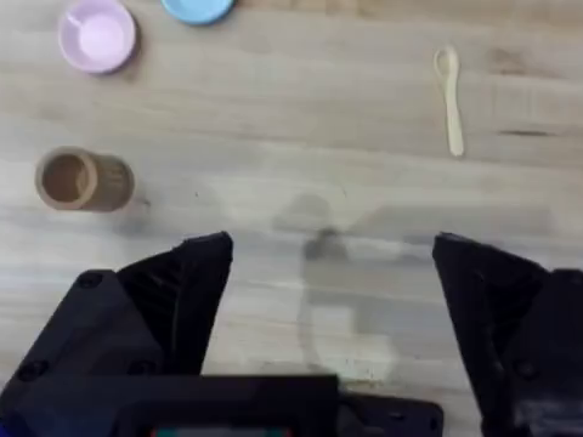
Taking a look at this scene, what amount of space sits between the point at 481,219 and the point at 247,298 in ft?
0.813

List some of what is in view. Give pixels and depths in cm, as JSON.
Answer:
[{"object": "tineless utensil", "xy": [453, 97], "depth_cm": 43.0}]

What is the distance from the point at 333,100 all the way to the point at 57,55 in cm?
29.0

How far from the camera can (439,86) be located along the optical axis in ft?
1.424

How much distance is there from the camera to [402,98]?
0.438 meters

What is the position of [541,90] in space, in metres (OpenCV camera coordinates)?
(0.250, -0.129, 0.423)

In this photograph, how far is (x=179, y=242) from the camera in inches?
18.25

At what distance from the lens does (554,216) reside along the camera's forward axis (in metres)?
0.420

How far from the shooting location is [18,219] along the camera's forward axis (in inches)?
18.98

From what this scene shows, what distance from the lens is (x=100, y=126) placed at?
474 millimetres

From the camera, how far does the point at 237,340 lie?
1.496ft

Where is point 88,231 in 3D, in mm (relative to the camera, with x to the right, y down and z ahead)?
(-207, 13, 474)

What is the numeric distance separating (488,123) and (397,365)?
0.260 metres

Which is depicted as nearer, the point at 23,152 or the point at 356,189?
the point at 356,189

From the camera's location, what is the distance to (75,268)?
1.559 feet

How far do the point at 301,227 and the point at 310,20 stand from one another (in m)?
0.213

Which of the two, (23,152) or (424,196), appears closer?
(424,196)
